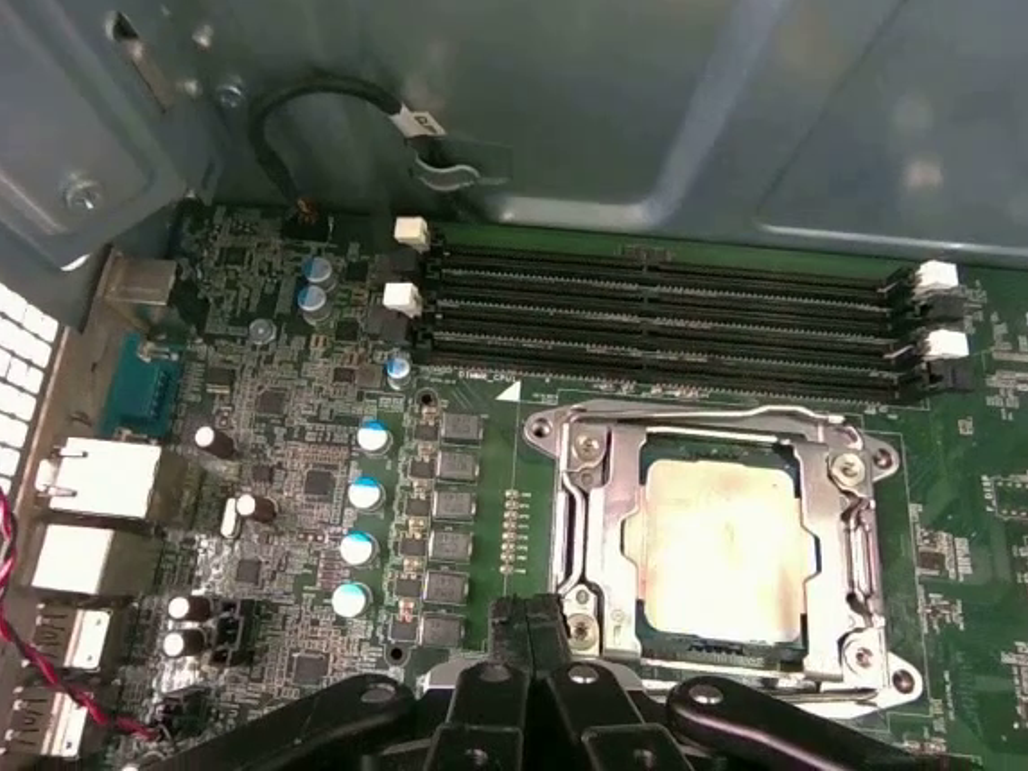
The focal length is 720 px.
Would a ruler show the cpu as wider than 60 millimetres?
Nope.
